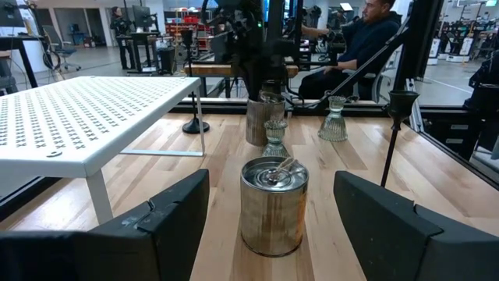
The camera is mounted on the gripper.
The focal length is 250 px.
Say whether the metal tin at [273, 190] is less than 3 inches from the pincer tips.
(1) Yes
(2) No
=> 2
